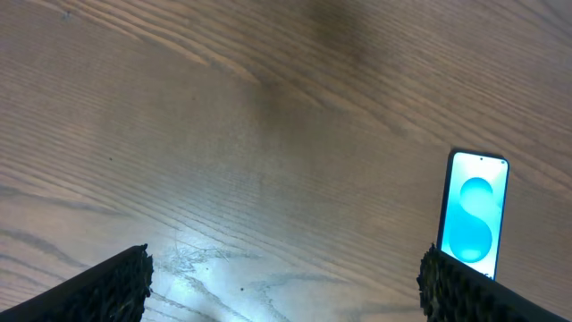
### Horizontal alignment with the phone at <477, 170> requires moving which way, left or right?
right

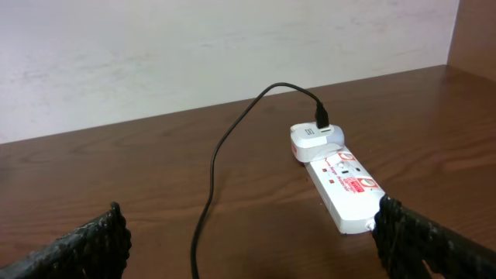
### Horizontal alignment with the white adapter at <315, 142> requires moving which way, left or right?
right

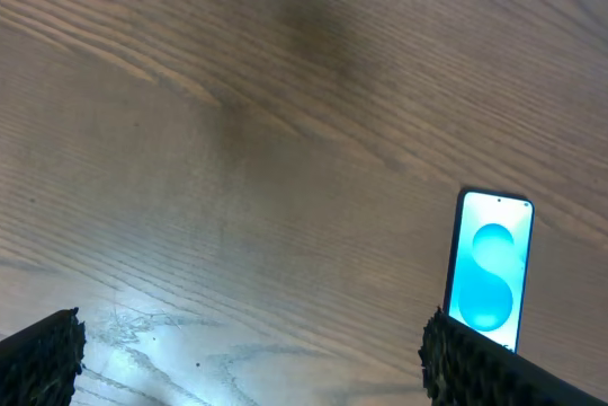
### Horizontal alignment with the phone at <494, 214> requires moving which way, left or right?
right

